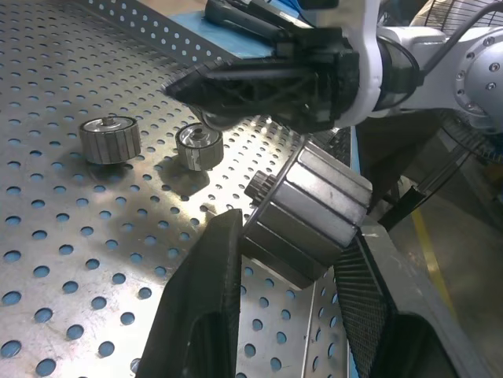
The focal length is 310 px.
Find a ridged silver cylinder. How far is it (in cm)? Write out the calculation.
Position in the image: (108, 138)
Edge pixels: (107, 118), (114, 163)
Span in pixels = sqrt((114 - 107)**2 + (163 - 118)**2) = 46 px
Physical span ~ 2.9 cm
Distance = focal length * physical span / span in pixels = 310 * 2.9 / 46 = 19.5 cm
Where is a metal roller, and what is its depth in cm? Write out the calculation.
Position in the image: (200, 143)
Edge pixels: (177, 149), (223, 143)
Span in pixels = sqrt((223 - 177)**2 + (149 - 143)**2) = 46 px
Physical span ~ 3.3 cm
Distance = focal length * physical span / span in pixels = 310 * 3.3 / 46 = 22.2 cm
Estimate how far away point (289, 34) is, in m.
0.178
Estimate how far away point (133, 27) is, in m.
0.365
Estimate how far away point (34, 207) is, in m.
0.159
